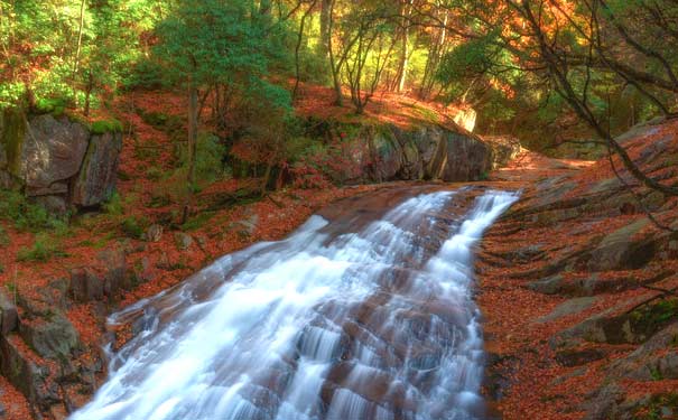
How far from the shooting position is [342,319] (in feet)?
30.9

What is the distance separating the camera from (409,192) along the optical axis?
651 inches

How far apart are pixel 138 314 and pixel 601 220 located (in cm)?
1087

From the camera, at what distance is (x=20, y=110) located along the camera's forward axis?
1305cm

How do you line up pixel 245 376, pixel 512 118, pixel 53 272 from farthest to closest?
pixel 512 118 > pixel 53 272 > pixel 245 376

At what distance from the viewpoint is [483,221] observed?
14250mm

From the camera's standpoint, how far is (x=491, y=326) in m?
9.34

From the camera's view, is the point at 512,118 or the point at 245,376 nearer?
the point at 245,376

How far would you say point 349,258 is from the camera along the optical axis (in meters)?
12.1

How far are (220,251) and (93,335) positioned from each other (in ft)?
12.7

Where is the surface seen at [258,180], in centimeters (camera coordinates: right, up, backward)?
(-277, 100, -1645)

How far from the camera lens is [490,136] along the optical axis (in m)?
31.0

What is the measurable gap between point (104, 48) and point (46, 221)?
5276mm

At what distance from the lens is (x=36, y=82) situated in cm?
1290

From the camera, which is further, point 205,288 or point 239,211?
point 239,211

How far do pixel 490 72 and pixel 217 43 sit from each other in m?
7.17

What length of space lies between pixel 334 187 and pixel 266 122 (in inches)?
133

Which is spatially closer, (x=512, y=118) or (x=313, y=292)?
(x=313, y=292)

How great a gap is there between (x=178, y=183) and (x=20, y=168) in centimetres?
412

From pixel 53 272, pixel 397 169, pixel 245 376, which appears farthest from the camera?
pixel 397 169

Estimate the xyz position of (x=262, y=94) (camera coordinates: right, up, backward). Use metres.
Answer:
(-2.11, 3.20, -13.29)

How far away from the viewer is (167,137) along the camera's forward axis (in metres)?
19.3

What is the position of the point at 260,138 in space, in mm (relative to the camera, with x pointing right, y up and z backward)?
(-2469, 2257, -15078)
